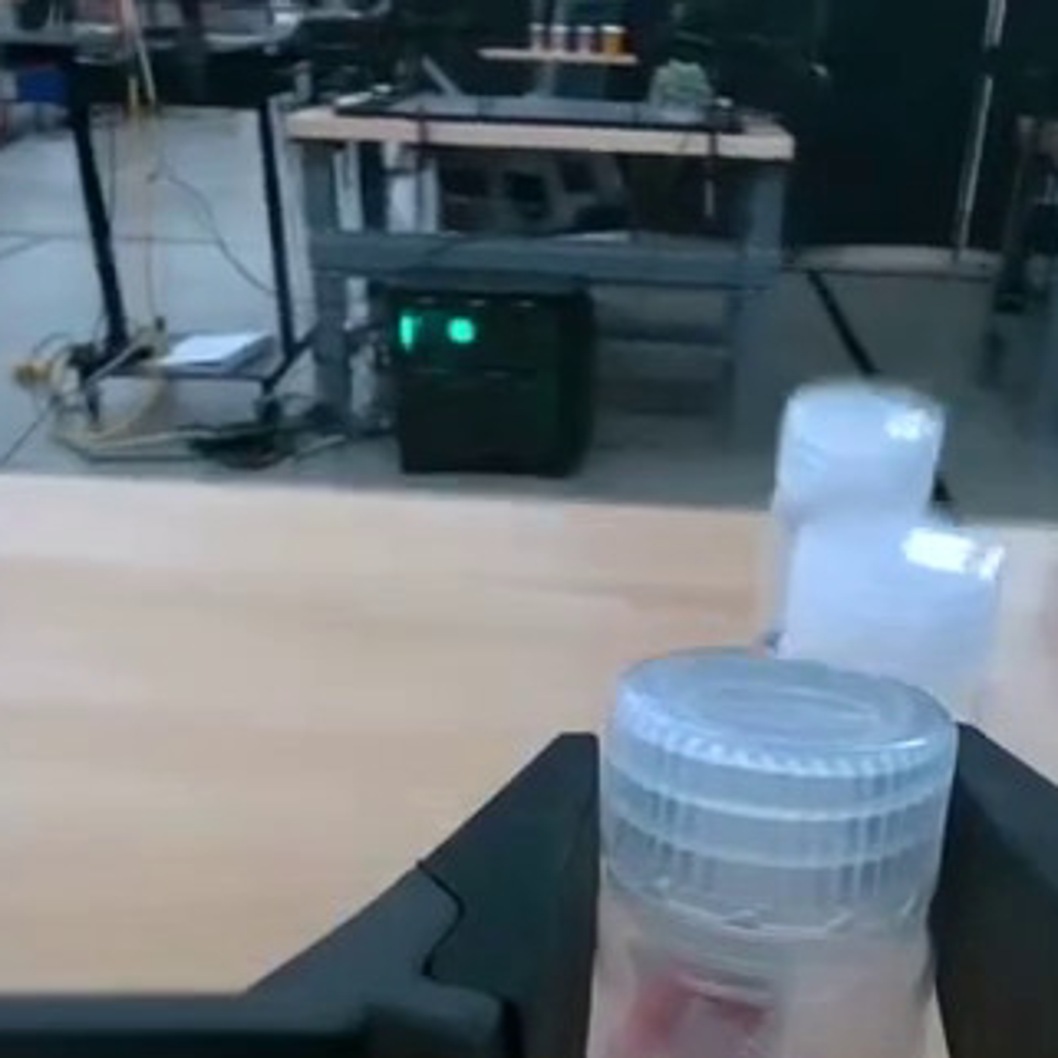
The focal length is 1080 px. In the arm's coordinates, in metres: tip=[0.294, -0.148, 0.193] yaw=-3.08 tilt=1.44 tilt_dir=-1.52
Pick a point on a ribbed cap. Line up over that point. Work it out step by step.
Ribbed cap: pixel (779, 766)
Going straight down, the gripper lands at: (728, 788)
Offset right in the image ≈ 0.002 m
Offset up in the image ≈ -0.017 m (as if seen from straight overhead; perspective puts the point's pixel above the landing spot)
Image right, in the arm's axes = (cos(yaw), sin(yaw)) = (cos(-3.08), sin(-3.08)) = (-0.998, -0.062)
Image up, in the arm's axes = (-sin(yaw), cos(yaw)) = (0.062, -0.998)
Move = offset right × image right + offset up × image up = 0.002 × (-0.998, -0.062) + (-0.017) × (0.062, -0.998) = (-0.003, 0.017) m
Target = tip + move = (0.294, -0.148) + (-0.003, 0.017) = (0.291, -0.131) m
Distance to move = √((-0.003)² + 0.017²) = 0.017 m
Lined up before the move (within 0.02 m)? 0.017 < 0.02, so yes
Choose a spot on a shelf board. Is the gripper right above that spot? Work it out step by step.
Shelf board: pixel (159, 664)
Going straight down, the gripper lands at: (728, 788)
Offset right in the image ≈ -0.117 m
Offset up in the image ≈ 0.124 m
Image right, in the arm's axes = (cos(yaw), sin(yaw)) = (cos(-3.08), sin(-3.08)) = (-0.998, -0.062)
Image up, in the arm's axes = (-sin(yaw), cos(yaw)) = (0.062, -0.998)
Move = offset right × image right + offset up × image up = -0.117 × (-0.998, -0.062) + 0.124 × (0.062, -0.998) = (0.124, -0.116) m
Target = tip + move = (0.294, -0.148) + (0.124, -0.116) = (0.418, -0.264) m
Distance to move = √(0.124² + (-0.116)²) = 0.170 m
Lined up (within 0.02 m)? 0.170 ≥ 0.02, so no
